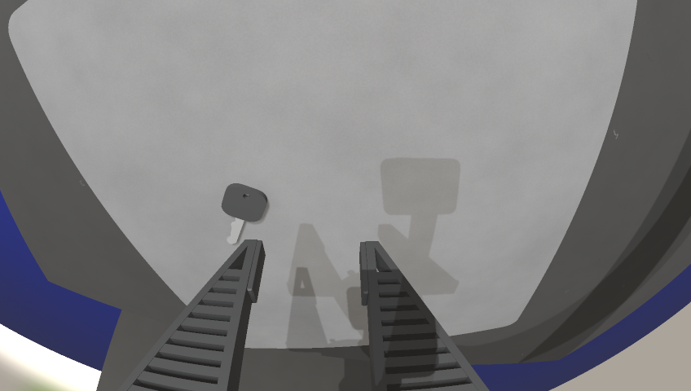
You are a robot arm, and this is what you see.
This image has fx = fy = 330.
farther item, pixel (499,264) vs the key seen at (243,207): Pixel (499,264)
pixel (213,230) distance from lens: 19.0 cm
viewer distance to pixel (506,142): 14.9 cm
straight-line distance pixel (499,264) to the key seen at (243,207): 17.7 cm
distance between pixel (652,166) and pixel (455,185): 15.0 cm
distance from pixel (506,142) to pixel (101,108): 20.0 cm
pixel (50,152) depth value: 14.8 cm
